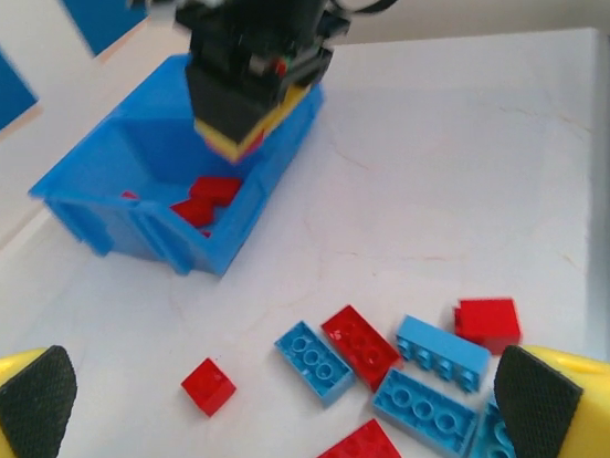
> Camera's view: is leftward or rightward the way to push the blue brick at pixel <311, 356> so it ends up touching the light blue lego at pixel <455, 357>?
Rightward
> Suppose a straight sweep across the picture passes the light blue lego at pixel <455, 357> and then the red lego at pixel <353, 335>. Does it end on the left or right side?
Left
